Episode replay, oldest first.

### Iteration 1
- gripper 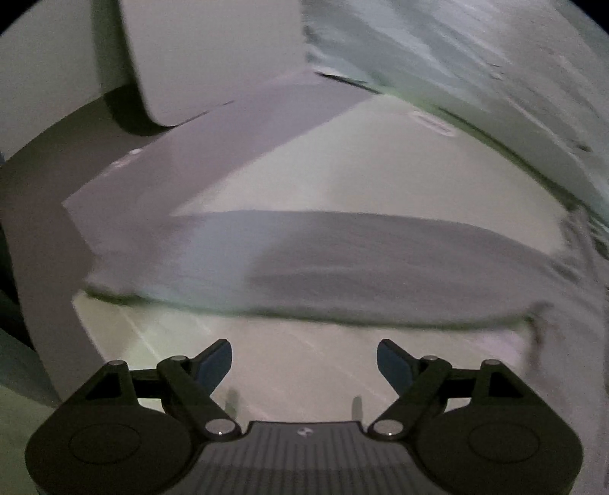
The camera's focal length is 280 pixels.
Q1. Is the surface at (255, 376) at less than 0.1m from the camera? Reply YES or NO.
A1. NO


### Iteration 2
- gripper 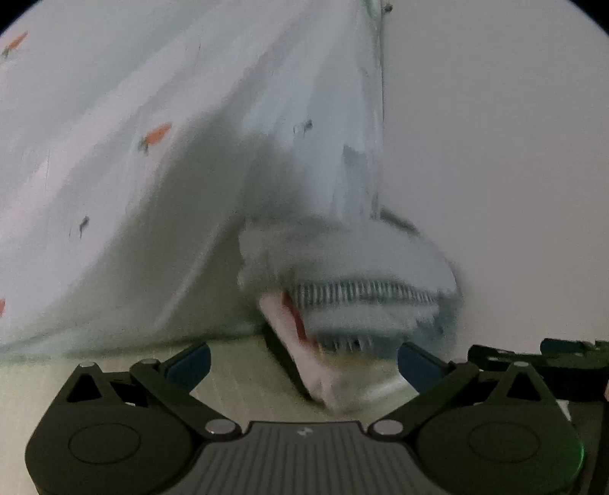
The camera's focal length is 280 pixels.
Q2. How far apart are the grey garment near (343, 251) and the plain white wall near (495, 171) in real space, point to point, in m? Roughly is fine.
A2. 0.28m

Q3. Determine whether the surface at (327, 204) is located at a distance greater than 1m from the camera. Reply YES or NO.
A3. NO

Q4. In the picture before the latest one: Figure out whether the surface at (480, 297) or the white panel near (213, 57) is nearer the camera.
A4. the surface at (480, 297)

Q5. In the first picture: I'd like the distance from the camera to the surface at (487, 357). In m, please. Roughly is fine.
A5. 0.22m

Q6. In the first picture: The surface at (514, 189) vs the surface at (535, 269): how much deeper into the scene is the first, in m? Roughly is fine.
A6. 0.08m

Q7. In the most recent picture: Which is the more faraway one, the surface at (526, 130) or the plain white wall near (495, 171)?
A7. the plain white wall near (495, 171)

